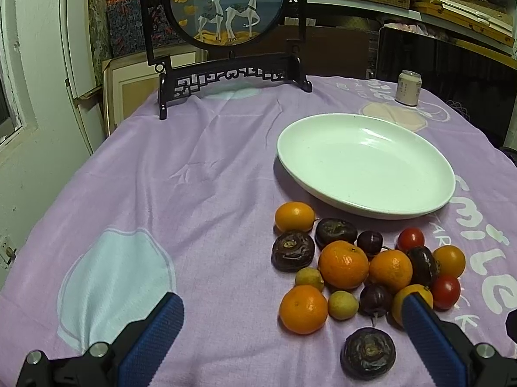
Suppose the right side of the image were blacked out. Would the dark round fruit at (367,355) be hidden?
yes
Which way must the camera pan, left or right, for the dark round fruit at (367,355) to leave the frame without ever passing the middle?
left
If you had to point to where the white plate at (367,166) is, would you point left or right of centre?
right
